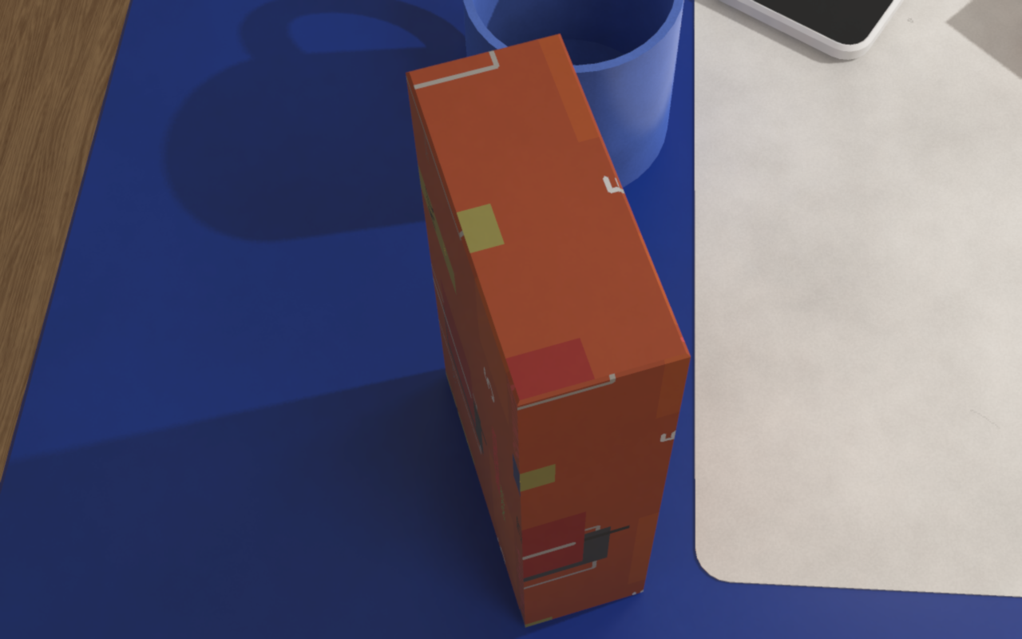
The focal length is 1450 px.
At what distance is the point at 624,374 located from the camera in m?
0.314

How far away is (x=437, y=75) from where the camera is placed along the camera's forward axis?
1.154 ft

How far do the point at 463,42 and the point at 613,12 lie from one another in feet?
0.208

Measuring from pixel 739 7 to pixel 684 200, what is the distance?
9.2 cm

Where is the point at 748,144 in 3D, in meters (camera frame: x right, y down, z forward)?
(0.090, -0.066, 0.545)

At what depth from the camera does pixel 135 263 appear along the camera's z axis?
0.527 metres

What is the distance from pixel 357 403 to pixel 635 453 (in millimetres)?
165

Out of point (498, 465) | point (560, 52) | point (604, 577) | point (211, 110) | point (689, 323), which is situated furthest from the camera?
point (211, 110)

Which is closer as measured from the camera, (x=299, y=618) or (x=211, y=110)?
(x=299, y=618)

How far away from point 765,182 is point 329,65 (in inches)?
6.90

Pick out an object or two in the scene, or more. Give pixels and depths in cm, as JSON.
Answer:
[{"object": "box", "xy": [548, 323], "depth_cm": 31.9}]

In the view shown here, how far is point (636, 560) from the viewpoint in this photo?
433mm

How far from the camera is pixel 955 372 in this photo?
0.499 meters

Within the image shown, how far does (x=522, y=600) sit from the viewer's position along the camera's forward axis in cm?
44.1

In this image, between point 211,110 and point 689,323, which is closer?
point 689,323

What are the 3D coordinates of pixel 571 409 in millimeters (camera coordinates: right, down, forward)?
(13, 20, 321)

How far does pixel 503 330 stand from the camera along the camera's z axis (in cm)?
31.9

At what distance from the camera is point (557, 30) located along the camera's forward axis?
1.841ft
